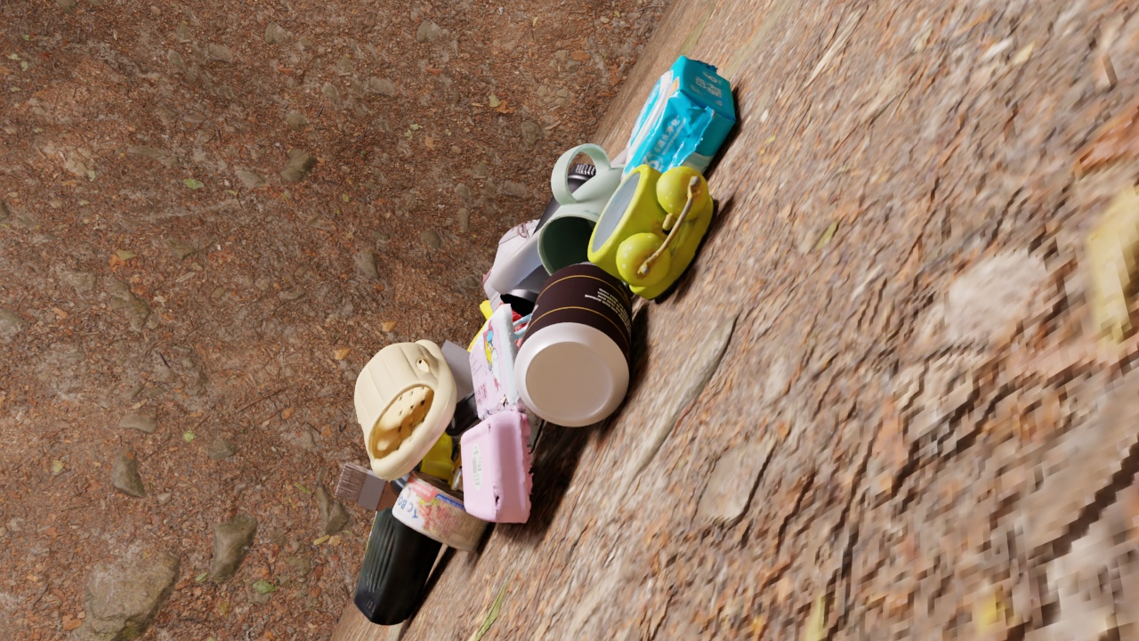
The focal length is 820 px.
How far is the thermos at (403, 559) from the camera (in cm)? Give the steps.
Edges: (409, 527), (374, 623)
Real span across the line of sight ≈ 11.3 cm
Apparent span = √((409 − 374)² + (623 − 527)²) = 102 px
Distance from the camera = focal length × real span ÷ apparent span = 820 × 11.3 ÷ 102 = 90.8 cm
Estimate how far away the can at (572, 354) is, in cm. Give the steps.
Edges: (573, 264), (572, 427)
Real span across the line of sight ≈ 11.0 cm
Apparent span = √((573 − 572)² + (427 − 264)²) = 163 px
Distance from the camera = focal length × real span ÷ apparent span = 820 × 11.0 ÷ 163 = 55.3 cm
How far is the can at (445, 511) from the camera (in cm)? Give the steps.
Edges: (400, 492), (483, 533)
Real span across the line of sight ≈ 8.4 cm
Apparent span = √((483 − 400)² + (533 − 492)²) = 93 px
Distance from the camera = focal length × real span ÷ apparent span = 820 × 8.4 ÷ 93 = 74.1 cm
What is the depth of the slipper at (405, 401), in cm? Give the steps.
Edges: (400, 342), (400, 477)
Real span across the line of sight ≈ 13.6 cm
Apparent span = 477 − 342 = 135 px
Distance from the camera = focal length × real span ÷ apparent span = 820 × 13.6 ÷ 135 = 82.6 cm
